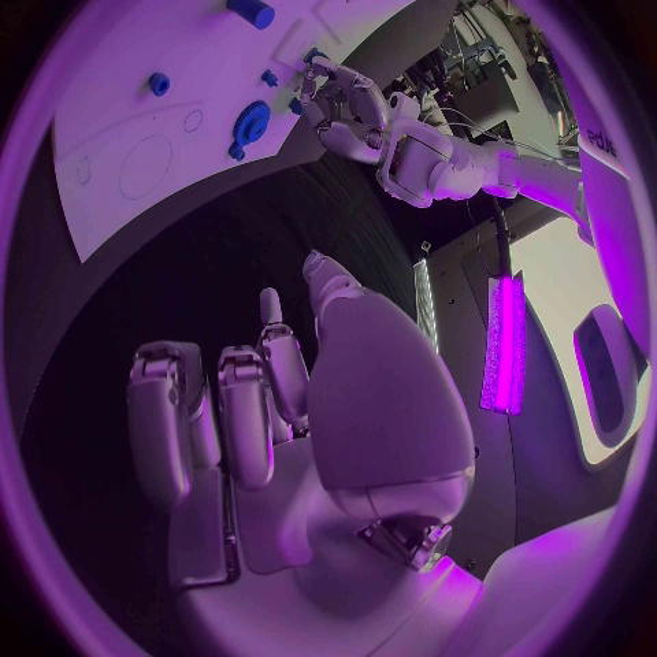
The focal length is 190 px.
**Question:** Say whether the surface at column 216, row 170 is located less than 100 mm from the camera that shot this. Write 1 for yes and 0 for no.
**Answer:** 0

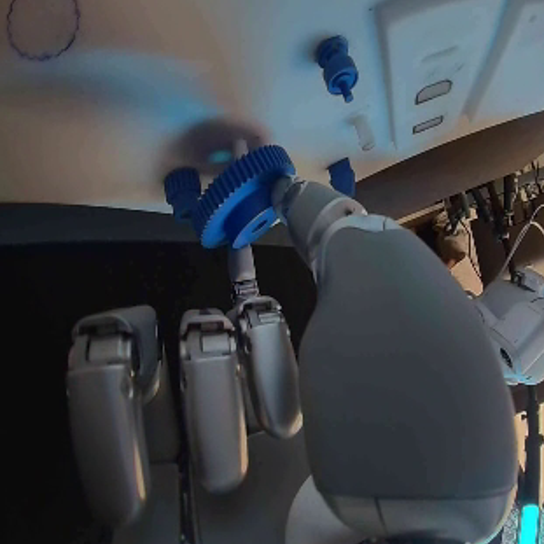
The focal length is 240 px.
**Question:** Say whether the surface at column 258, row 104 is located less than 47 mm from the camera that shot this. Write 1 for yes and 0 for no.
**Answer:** 0

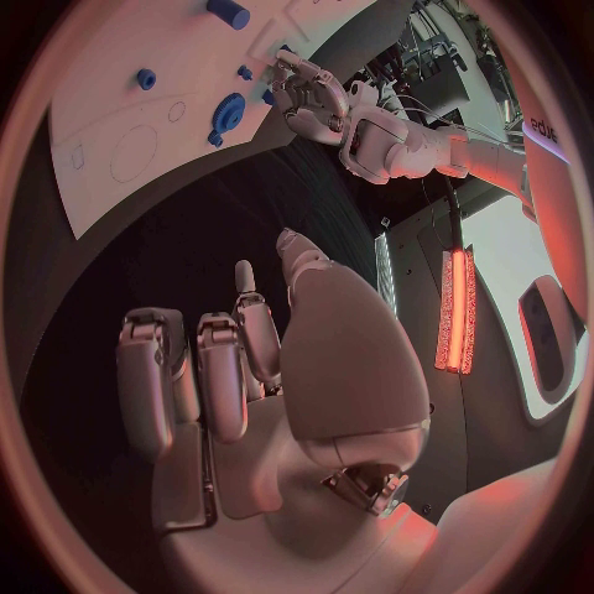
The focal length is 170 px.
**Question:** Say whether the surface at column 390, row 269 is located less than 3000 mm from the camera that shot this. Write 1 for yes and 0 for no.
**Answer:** 1

